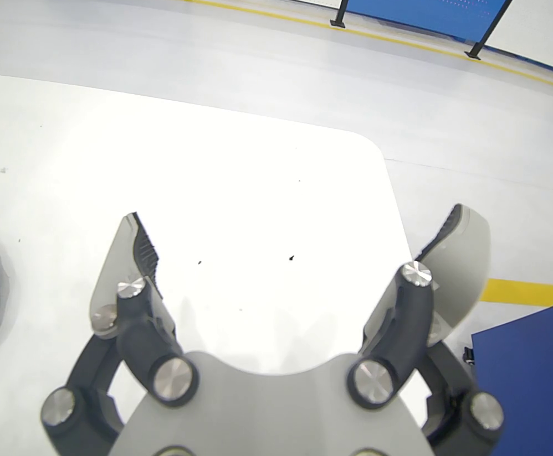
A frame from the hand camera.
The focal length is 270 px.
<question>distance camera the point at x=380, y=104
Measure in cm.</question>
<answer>It's about 165.5 cm away.</answer>
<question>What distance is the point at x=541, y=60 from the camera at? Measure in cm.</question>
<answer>It's about 234.6 cm away.</answer>
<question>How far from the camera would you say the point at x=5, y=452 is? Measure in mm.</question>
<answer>Close to 171 mm.</answer>
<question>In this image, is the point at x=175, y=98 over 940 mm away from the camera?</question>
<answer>yes</answer>
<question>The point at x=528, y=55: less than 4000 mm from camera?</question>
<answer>yes</answer>
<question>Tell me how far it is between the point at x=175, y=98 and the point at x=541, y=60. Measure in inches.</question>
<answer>142.9 in</answer>
